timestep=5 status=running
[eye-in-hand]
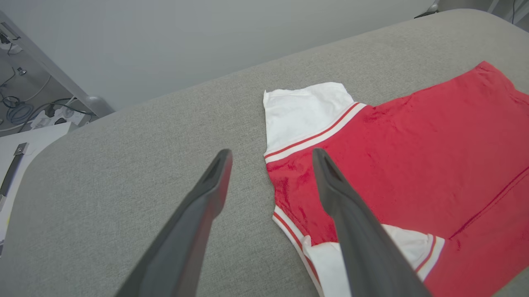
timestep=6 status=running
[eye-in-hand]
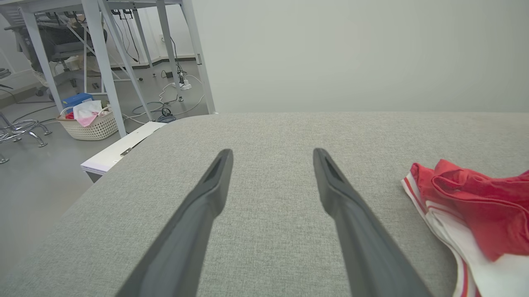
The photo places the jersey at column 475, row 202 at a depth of 16.4 centimeters.
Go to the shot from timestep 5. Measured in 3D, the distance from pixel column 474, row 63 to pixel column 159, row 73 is 70.7 centimeters.
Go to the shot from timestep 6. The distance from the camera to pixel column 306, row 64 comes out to 64.0 centimeters.
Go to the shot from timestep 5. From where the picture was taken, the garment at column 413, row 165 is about 25.2 centimeters away.
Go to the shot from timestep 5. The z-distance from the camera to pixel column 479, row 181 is 23.9 centimeters.
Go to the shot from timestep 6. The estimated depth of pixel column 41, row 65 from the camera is 124.1 centimeters.
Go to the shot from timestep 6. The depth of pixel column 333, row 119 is 42.5 centimeters.
